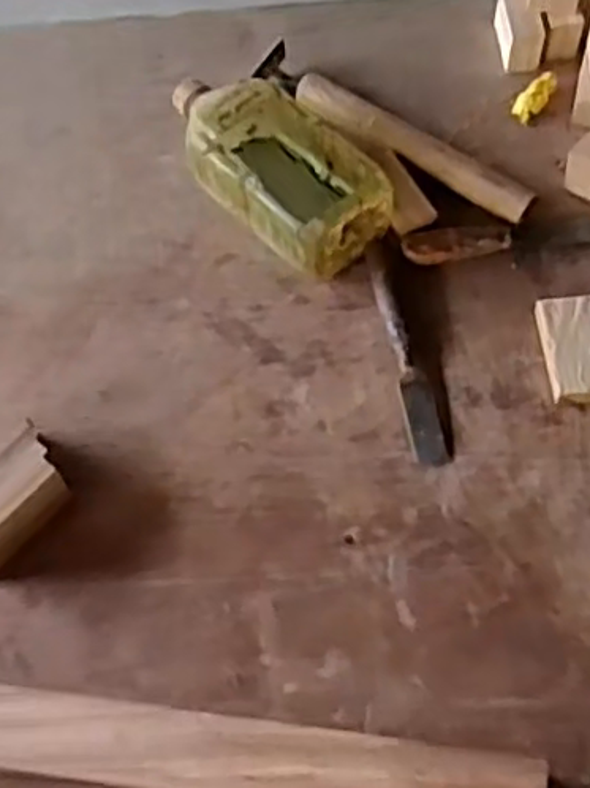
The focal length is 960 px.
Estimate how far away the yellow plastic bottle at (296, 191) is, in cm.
77.0
